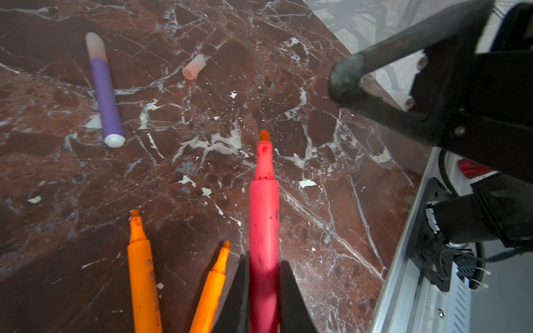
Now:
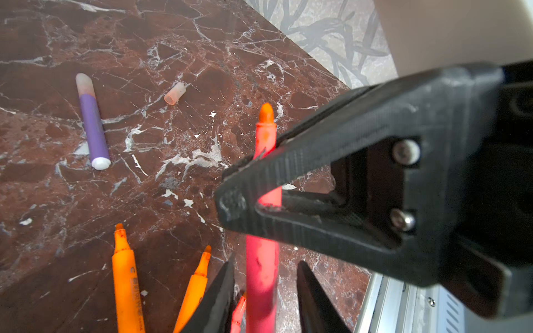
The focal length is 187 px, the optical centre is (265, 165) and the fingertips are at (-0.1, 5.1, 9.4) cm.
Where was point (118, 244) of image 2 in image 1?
[134, 233]
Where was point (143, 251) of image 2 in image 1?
[159, 241]
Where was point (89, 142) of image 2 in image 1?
[102, 114]
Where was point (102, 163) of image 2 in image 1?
[116, 141]
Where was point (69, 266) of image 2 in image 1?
[82, 252]
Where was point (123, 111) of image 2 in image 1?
[138, 81]
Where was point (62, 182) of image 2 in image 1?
[72, 157]
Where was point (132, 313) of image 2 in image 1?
[149, 309]
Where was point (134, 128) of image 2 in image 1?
[150, 102]
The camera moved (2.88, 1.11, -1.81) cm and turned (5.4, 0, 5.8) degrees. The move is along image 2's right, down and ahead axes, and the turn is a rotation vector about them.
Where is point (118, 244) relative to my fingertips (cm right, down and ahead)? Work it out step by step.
In image 1: (134, 233)
Lens distortion: small, but non-square pixels can throw off triangulation
Depth by eye ~ 16.3 cm
Right of the camera ~ -12.9 cm
Down from the camera ~ 6.4 cm
From the fingertips = (right, down, depth) - fingertips = (-12.9, 6.4, 16.3) - (-0.1, 5.1, 9.4) = (-12.8, 1.3, 6.9) cm
Between the fingers? no
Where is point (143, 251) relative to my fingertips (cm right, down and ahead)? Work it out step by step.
In image 1: (159, 241)
Lens distortion: small
With the camera's turn undone = (159, 241) rotated by (-5.4, 0, -5.8) degrees = (164, 273)
Shift in y = 273 - 251 = 22 px
Pixels from centre = 273 - 165 = 108 px
Depth = (focal length * move down - pixels from centre * move ahead) / shift = (187 * 1.11 - 108 * (-1.81)) / 22 = (207.57 - (-195.48)) / 22 = 403.05 / 22 = 18.3 cm
Right of the camera ~ -12.0 cm
Down from the camera ~ 7.8 cm
From the fingertips = (right, down, depth) - fingertips = (-12.0, 7.8, 18.3) - (-0.1, 5.1, 9.4) = (-11.9, 2.7, 8.9) cm
Between the fingers? no
